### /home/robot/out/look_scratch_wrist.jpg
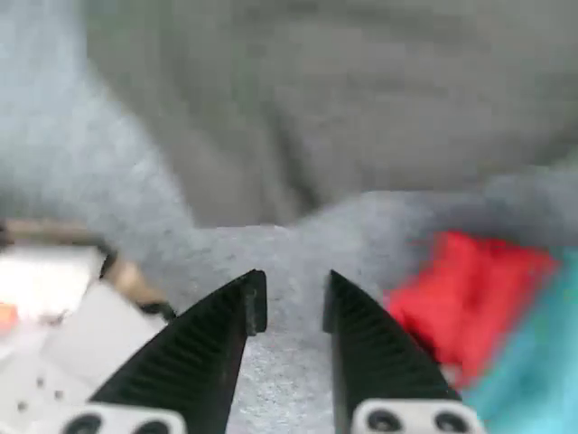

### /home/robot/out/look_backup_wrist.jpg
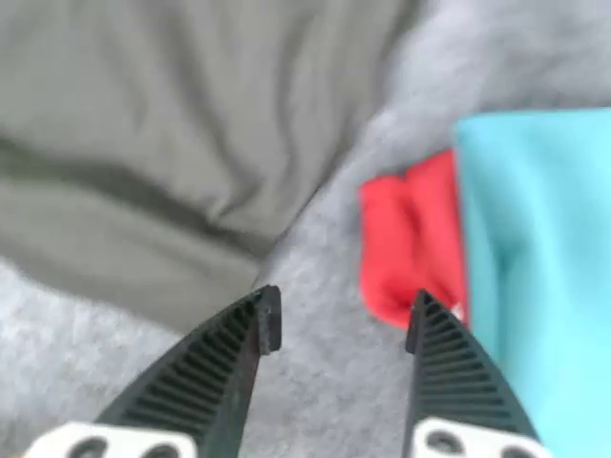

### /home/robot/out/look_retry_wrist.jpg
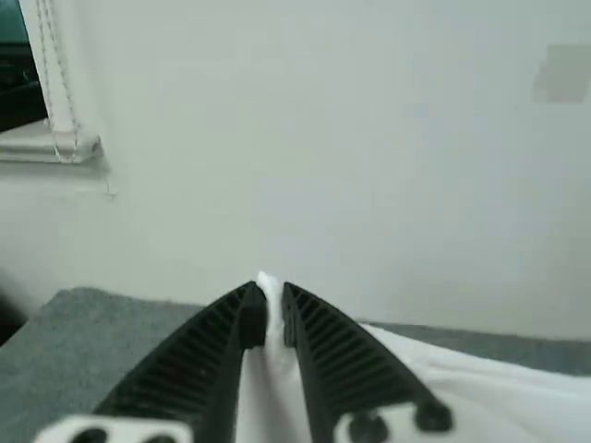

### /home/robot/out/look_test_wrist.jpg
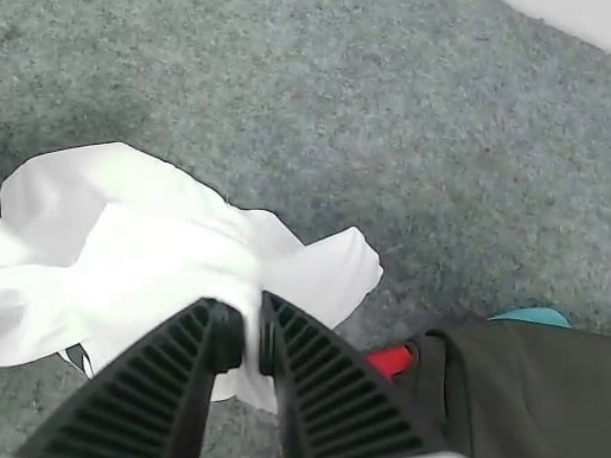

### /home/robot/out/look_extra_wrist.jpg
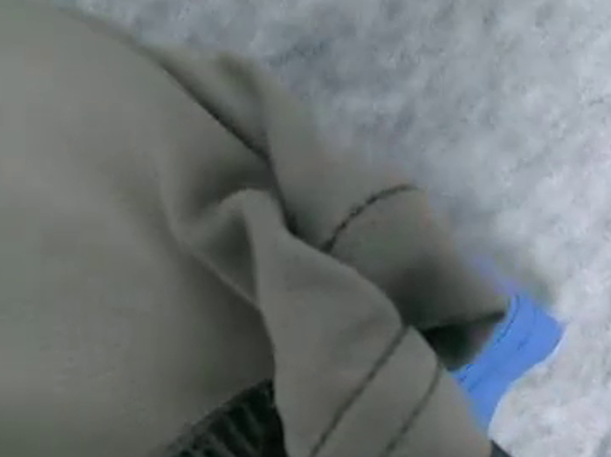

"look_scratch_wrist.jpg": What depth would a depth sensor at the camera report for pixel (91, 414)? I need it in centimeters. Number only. 7.1
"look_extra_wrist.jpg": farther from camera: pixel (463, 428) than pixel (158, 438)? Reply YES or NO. NO
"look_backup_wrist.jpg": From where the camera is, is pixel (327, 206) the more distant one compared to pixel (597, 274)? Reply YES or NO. YES
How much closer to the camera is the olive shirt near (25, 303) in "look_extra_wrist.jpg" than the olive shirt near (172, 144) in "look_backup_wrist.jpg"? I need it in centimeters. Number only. 2.7
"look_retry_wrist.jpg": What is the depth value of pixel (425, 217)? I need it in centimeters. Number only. 53.8
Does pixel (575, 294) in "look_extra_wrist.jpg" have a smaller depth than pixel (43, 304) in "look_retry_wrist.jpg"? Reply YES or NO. YES
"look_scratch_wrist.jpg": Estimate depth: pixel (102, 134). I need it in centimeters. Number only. 18.9
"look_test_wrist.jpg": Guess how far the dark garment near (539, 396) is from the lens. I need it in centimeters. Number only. 29.7
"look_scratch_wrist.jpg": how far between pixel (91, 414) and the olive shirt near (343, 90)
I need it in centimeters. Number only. 14.1
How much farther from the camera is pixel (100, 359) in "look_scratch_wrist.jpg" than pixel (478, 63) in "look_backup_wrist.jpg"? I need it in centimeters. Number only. 3.7
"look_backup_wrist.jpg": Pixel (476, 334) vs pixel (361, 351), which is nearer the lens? pixel (476, 334)
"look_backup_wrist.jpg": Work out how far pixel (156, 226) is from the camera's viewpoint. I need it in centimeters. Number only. 19.1
